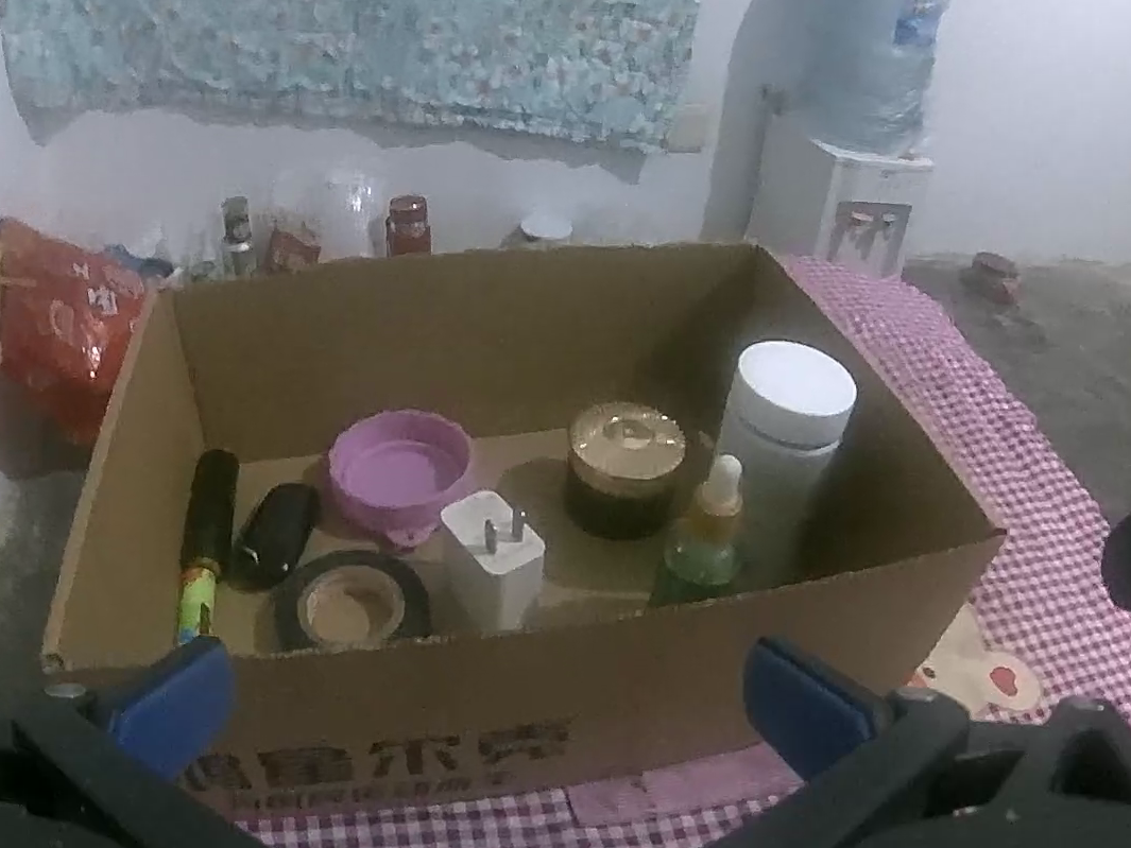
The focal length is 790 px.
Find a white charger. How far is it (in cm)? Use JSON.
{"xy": [490, 547], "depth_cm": 31.7}
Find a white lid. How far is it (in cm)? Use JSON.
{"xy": [790, 393], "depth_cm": 30.1}
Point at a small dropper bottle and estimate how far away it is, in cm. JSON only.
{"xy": [702, 560], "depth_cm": 30.1}
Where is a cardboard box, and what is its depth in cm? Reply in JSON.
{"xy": [508, 345], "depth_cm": 41.4}
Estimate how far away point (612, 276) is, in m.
0.397
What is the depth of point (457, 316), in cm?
39.9
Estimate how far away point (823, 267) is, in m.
0.595
